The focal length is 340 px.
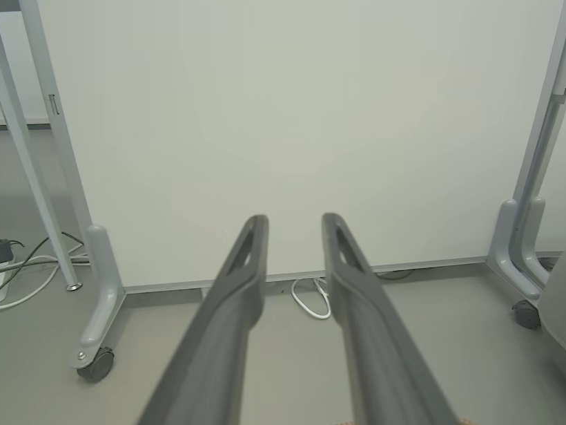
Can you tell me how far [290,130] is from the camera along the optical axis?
672mm

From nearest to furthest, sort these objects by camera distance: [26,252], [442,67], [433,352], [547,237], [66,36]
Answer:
[66,36] < [442,67] < [433,352] < [547,237] < [26,252]

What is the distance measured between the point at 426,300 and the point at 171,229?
0.63 m

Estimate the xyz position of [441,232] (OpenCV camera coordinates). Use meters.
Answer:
(0.392, 0.049, 0.810)

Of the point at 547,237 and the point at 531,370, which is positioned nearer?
the point at 531,370

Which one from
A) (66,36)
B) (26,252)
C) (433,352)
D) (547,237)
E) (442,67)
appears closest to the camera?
(66,36)

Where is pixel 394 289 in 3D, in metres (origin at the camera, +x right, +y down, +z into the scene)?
(0.294, 0.201, 0.876)

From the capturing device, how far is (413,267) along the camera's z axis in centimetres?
85.0

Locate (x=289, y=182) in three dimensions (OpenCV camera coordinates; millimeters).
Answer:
(16, -66, 722)

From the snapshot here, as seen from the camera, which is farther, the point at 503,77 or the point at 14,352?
the point at 14,352

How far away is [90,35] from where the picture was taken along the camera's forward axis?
0.57 meters

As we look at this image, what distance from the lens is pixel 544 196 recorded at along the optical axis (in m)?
0.79

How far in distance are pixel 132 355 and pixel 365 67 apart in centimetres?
75.5

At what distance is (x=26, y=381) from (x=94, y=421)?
196 mm

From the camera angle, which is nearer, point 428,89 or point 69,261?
point 428,89

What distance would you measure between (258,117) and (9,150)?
226.0 cm

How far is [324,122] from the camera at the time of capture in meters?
0.67

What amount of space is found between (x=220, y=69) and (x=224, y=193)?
0.25 metres

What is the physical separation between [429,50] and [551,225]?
1.927ft

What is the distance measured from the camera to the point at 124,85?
615 mm

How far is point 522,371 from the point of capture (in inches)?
25.17

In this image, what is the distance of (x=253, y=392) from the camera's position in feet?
2.11

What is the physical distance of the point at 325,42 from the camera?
1.974 feet
